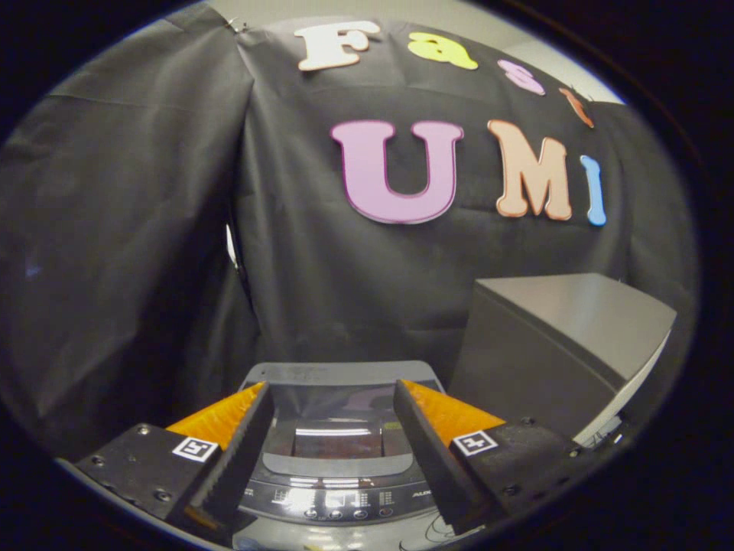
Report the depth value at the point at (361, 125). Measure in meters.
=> Roughly 0.396 m.
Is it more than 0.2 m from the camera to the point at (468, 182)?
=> Yes.
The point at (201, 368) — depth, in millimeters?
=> Roughly 366 mm.
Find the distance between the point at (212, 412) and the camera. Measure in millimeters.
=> Roughly 86 mm.
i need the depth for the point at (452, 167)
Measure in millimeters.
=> Roughly 421 mm.
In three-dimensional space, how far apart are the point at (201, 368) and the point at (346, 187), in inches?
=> Roughly 19.0 in.
